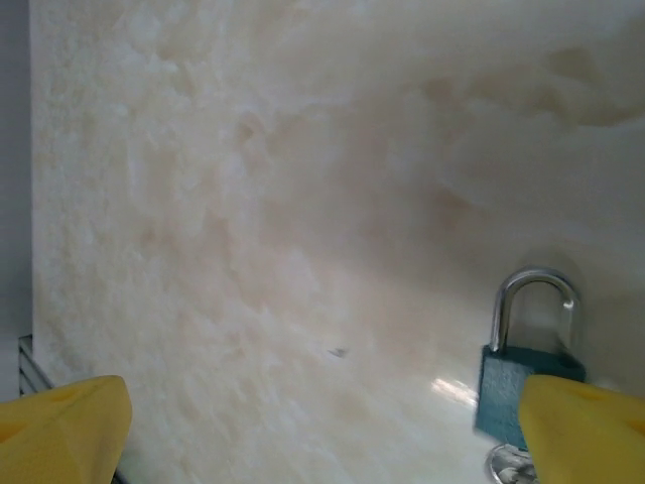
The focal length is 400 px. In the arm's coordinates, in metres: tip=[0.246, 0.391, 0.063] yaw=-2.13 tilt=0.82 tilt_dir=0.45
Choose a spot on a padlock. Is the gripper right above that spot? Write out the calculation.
Padlock: at (513, 387)
Where the gripper would land: (429, 346)
Error right in the image ~ 0.029 m
Error up in the image ~ -0.004 m
Image right, in the arm's axes = (cos(yaw), sin(yaw)) = (cos(-2.13), sin(-2.13)) = (-0.531, -0.848)
Image up, in the arm's axes = (-sin(yaw), cos(yaw)) = (0.848, -0.531)
Move = error right * image right + error up * image up = 0.029 * (-0.531, -0.848) + (-0.004) * (0.848, -0.531) = (-0.019, -0.022) m
Target = tip + move = (0.246, 0.391) + (-0.019, -0.022) = (0.227, 0.369) m
Distance to move = sqrt((-0.019)**2 + (-0.022)**2) = 0.029 m
Lined up (within 0.02 m)? 0.029 >= 0.02, so no
